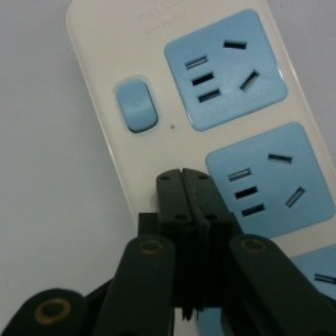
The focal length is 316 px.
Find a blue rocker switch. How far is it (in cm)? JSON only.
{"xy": [136, 106], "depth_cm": 11.2}
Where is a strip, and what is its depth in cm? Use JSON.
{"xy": [102, 58], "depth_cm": 11.6}
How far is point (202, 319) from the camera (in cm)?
9.8
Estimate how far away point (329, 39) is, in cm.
13.2
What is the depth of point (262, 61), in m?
0.106
